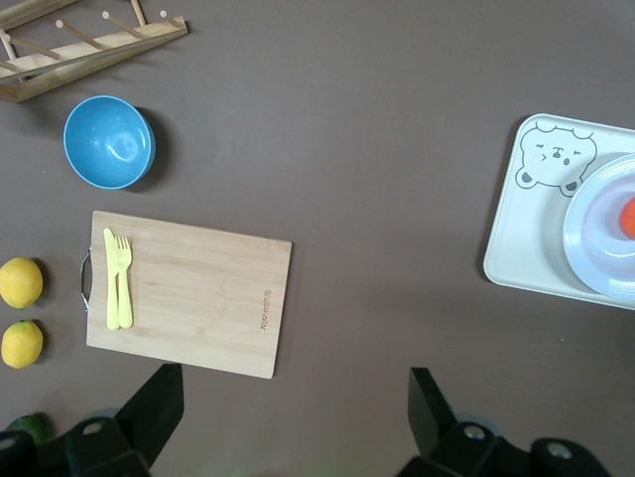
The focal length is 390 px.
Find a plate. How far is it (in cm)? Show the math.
Location: (598, 248)
Endpoints: (598, 169), (598, 292)
Size in the image = 292 - 169 = 123 px
Actual size ≈ 19.3 cm
Depth = focal length * actual size / size in the image = 390 * 19.3 / 123 = 61.2 cm
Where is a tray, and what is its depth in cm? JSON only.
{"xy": [559, 151], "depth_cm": 58.1}
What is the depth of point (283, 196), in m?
0.618
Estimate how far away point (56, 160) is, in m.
0.630
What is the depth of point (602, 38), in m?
0.556
